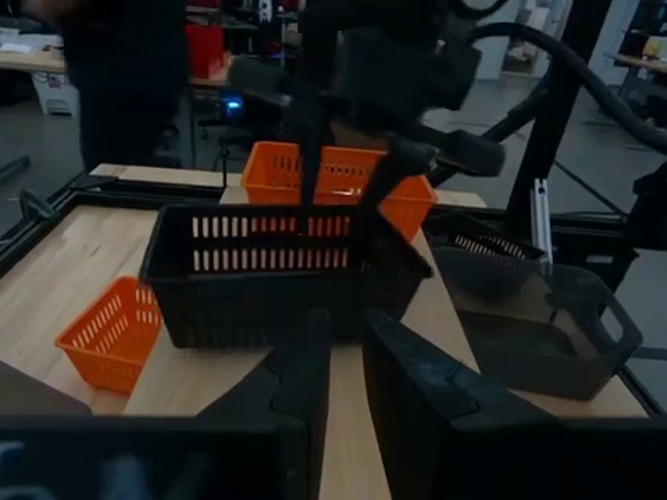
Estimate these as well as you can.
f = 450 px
Estimate the true distance between the surface at 648,275 and the surface at 6,50. In m, please. Tell me briefly.

Somewhere around 3.628 m.

Depth to the surface at 6,50, please. In m, please. Tell me briefly.

Looks like 2.093 m.

Is the surface at 616,178 nearer than 8 m to the camera or not? Reply YES or NO.

YES

